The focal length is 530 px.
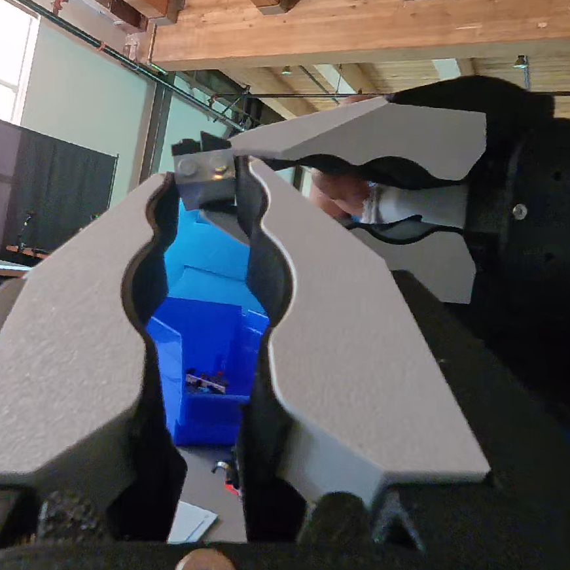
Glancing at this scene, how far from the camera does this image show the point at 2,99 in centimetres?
408.4

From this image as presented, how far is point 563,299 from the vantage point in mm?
215

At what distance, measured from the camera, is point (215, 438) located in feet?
1.653

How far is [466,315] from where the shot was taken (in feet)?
0.664

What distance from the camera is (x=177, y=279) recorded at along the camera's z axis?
3.086ft

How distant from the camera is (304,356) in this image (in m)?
0.082

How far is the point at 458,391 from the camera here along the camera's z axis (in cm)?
8.0
